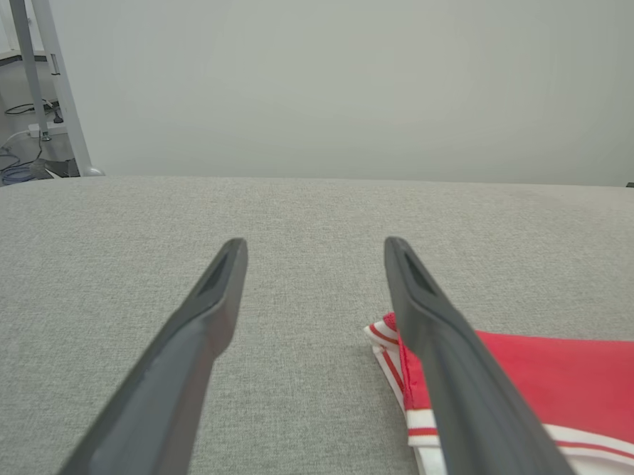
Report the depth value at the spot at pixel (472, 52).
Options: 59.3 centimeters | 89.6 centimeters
59.3 centimeters
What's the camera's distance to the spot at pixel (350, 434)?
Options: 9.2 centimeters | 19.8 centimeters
19.8 centimeters
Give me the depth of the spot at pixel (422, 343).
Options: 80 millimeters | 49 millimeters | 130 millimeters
80 millimeters
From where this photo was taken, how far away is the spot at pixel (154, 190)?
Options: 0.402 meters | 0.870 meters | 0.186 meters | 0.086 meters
0.402 meters
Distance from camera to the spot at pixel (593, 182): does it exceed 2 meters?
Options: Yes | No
No
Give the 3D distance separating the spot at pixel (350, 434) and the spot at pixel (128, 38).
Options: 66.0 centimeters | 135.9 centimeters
66.0 centimeters
